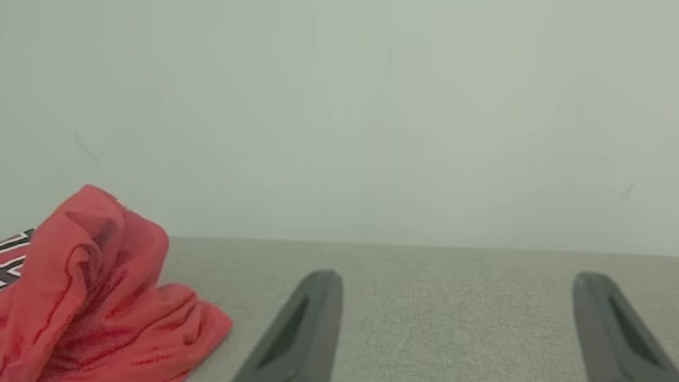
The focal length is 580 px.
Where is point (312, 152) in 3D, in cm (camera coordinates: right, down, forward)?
(-2.6, -4.0, 63.2)

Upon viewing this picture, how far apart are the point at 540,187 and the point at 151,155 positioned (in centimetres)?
41.8

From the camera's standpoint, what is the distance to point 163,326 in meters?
0.31

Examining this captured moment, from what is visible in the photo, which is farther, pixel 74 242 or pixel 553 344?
pixel 553 344

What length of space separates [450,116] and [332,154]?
5.15 inches

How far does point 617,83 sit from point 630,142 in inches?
2.55

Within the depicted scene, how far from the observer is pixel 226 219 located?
26.17 inches

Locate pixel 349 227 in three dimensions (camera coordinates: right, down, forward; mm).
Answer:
(13, 41, 651)

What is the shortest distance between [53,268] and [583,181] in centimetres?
51.6

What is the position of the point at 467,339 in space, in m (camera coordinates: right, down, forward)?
(0.075, 0.086, 0.321)

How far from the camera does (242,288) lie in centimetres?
39.5

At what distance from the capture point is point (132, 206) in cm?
67.4

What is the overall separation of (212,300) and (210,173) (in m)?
0.29

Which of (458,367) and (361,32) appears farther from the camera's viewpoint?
(361,32)

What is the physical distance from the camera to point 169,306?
314 millimetres

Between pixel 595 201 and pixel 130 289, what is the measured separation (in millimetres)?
497

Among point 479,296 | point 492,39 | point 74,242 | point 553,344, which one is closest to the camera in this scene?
point 74,242

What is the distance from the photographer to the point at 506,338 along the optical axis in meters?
0.32

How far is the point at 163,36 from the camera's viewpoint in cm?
61.7

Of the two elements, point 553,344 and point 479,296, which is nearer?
point 553,344

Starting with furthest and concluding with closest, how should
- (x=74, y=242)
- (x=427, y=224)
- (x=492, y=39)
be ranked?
(x=427, y=224) > (x=492, y=39) > (x=74, y=242)

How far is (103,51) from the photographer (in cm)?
62.8

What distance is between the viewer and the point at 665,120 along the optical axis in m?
0.57
